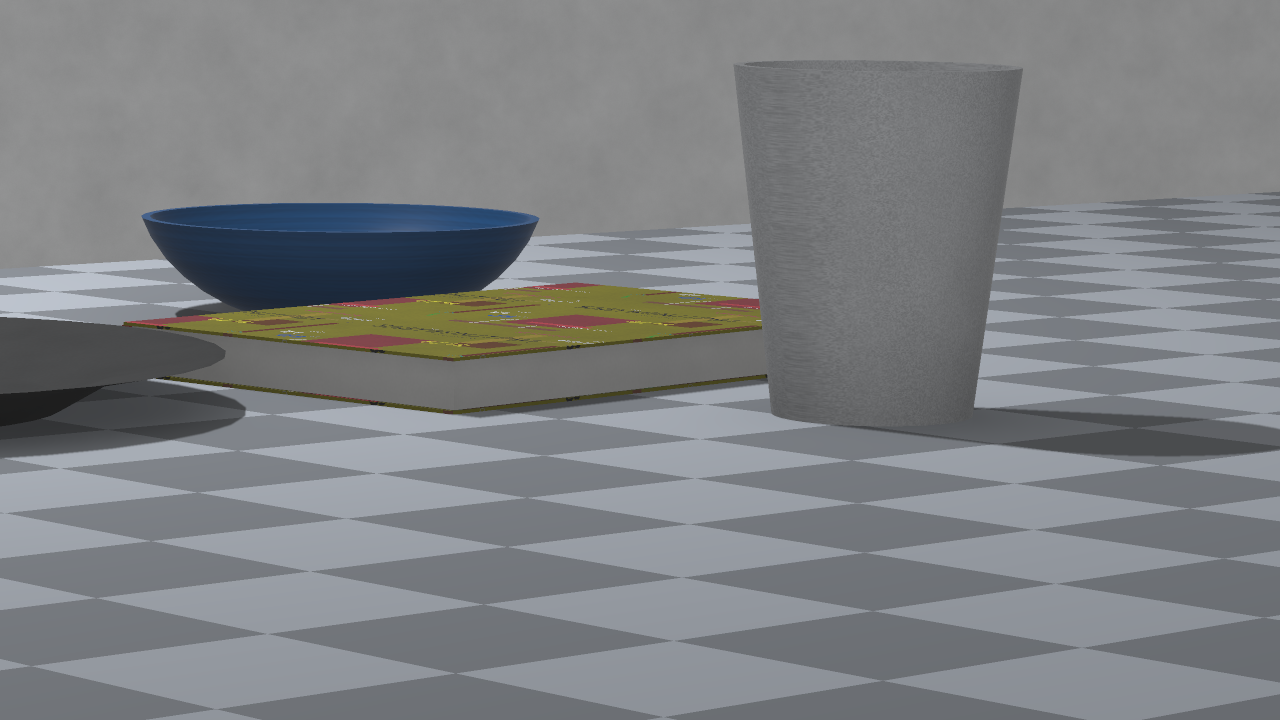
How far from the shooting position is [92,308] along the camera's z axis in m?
1.540

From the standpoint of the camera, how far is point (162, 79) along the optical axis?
13.389ft

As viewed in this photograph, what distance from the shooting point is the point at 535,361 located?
1267 mm

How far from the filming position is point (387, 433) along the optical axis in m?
1.196

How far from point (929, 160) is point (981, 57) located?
3162mm

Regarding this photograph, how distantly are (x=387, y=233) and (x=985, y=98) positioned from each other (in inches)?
12.06

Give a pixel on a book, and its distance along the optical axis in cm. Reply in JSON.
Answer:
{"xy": [483, 346], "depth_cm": 127.1}

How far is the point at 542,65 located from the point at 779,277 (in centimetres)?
298.6

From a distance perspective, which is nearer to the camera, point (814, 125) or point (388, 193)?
point (814, 125)

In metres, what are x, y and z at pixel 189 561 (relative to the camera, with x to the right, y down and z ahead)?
(-0.099, 0.044, 0.965)

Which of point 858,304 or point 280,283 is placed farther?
point 280,283

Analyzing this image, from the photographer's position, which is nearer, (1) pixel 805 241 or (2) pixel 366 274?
(1) pixel 805 241

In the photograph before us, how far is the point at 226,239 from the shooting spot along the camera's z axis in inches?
57.88

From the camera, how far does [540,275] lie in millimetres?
1694

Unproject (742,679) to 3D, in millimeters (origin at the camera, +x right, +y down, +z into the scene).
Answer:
(19, 60, 828)

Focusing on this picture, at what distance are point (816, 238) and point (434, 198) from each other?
9.759ft

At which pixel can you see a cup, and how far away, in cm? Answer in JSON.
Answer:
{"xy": [875, 231], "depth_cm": 121.3}

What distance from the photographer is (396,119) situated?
13.647 feet

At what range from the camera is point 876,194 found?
47.66 inches
